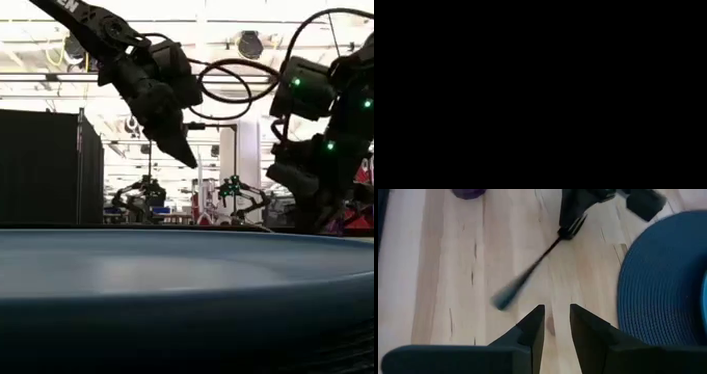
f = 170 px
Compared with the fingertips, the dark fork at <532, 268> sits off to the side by 1.1 inches left.
